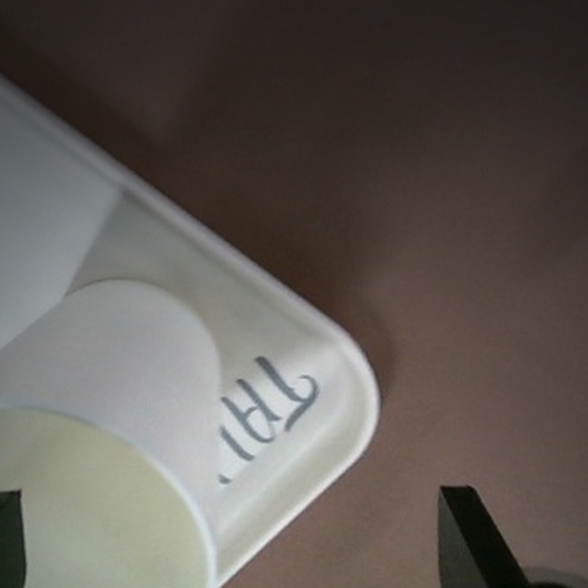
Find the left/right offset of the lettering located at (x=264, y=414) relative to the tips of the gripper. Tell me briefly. Roughly 0.007 m right.
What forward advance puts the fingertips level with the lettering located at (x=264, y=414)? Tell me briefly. Approximately 0.064 m.
